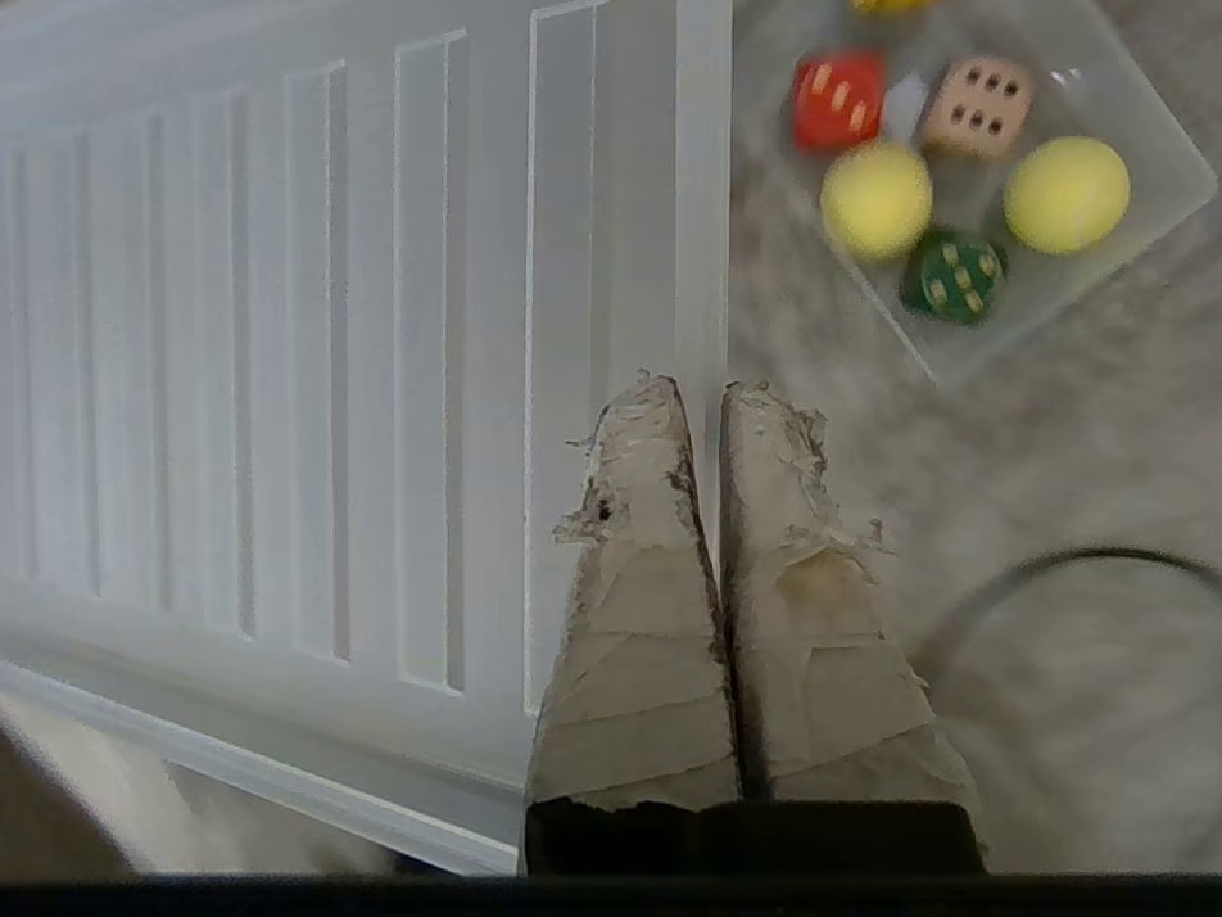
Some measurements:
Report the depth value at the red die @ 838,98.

approximately 48.8 centimetres

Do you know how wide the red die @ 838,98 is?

approximately 5.2 centimetres

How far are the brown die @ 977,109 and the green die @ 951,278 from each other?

approximately 9.6 centimetres

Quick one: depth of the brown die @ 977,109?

approximately 47.6 centimetres

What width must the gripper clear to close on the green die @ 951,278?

approximately 5.6 centimetres

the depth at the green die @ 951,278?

approximately 49.6 centimetres

